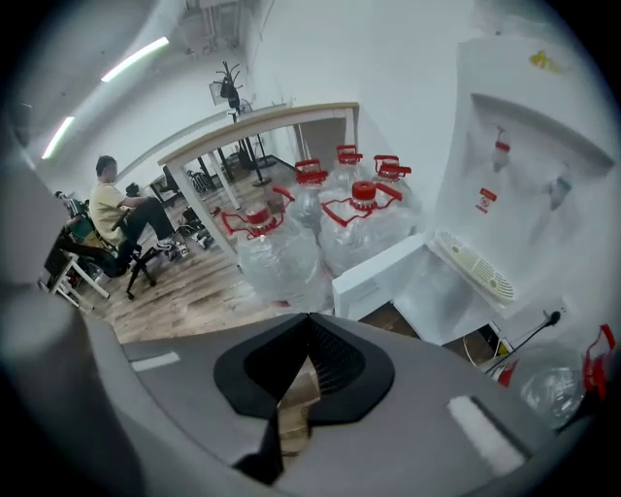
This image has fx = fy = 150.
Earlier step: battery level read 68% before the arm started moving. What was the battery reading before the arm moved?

68%

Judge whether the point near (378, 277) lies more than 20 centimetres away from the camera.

yes

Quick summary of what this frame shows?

A fisheye view of a room with large clear bottles with red caps and handles on the floor, a white water dispenser on the right, and a person sitting in a chair in the background.

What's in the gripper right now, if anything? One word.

Nothing

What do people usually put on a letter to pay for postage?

A stamp

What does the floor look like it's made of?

It looks like wood or wood-effect planks.

